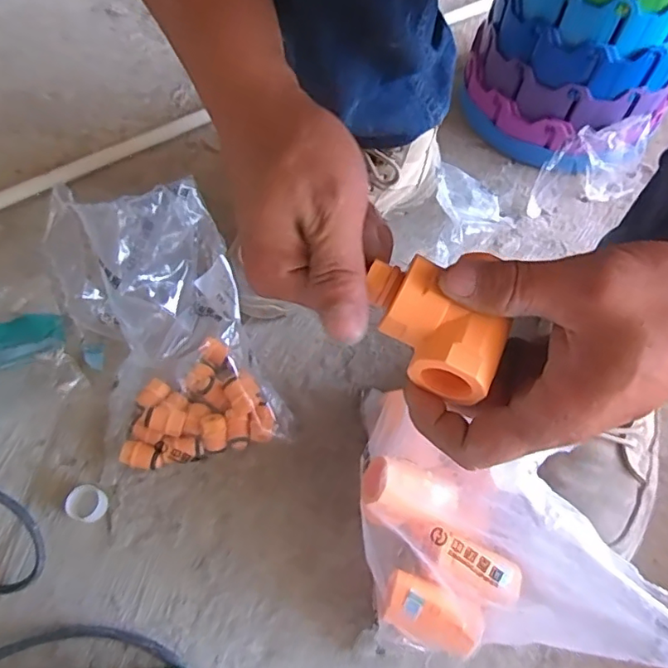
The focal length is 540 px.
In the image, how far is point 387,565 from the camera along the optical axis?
0.382 metres

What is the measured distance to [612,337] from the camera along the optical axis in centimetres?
20.9

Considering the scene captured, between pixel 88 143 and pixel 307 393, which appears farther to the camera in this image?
pixel 88 143

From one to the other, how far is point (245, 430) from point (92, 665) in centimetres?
20.3

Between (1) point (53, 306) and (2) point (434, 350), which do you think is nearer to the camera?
(2) point (434, 350)

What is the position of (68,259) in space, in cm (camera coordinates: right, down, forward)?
(-22.7, -6.3, 46.3)

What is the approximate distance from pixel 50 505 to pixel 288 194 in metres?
0.372

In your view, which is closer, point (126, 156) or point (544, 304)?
point (544, 304)

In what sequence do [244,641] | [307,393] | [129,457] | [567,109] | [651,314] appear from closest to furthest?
[651,314], [244,641], [129,457], [307,393], [567,109]

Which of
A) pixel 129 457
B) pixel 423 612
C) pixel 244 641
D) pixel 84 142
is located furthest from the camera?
pixel 84 142

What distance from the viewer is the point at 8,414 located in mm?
484

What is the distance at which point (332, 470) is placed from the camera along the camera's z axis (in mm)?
471

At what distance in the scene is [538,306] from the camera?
0.221 m

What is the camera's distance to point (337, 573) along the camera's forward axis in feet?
1.417

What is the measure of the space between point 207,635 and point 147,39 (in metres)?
0.714

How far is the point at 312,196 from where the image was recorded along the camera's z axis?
232 mm

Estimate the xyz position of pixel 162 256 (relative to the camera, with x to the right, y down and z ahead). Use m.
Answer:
(-0.158, -0.072, 0.501)

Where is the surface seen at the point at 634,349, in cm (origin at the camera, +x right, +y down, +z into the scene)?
(11.4, 0.6, 20.6)

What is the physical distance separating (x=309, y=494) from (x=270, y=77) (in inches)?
13.03

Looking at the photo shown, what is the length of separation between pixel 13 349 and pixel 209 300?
17.8 cm

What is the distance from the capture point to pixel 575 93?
560mm

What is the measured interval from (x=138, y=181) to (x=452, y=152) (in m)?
0.368

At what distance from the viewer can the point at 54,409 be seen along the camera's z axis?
0.486 m
